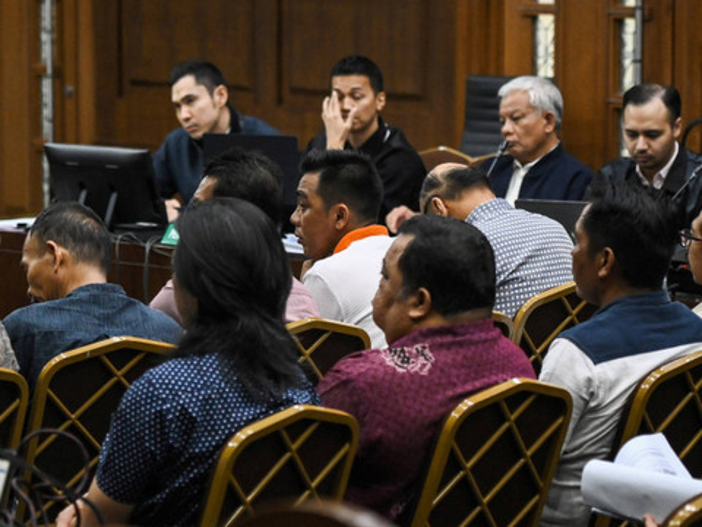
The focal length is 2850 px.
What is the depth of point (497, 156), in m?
10.91
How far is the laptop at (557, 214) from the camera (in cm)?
847.7
